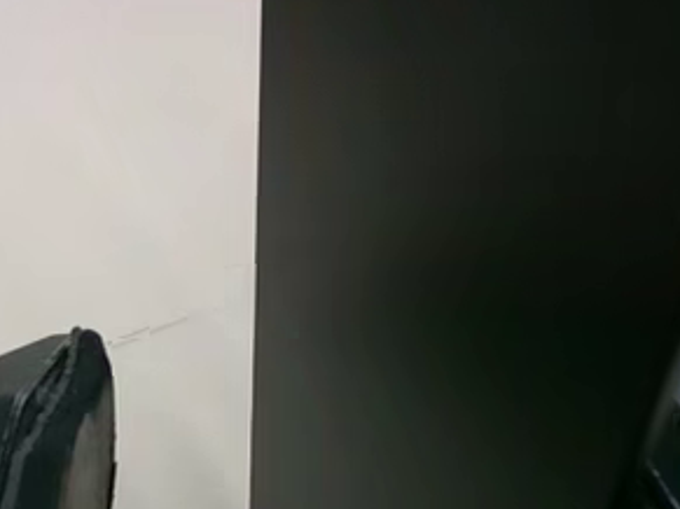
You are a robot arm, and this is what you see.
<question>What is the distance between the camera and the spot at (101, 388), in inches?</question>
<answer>3.1 in</answer>
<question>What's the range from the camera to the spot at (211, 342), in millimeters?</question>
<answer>209 mm</answer>
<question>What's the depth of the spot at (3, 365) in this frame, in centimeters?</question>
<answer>7.8 cm</answer>
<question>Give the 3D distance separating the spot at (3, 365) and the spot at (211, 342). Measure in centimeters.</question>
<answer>13.1 cm</answer>
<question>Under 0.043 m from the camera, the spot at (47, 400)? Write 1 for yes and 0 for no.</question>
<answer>0</answer>
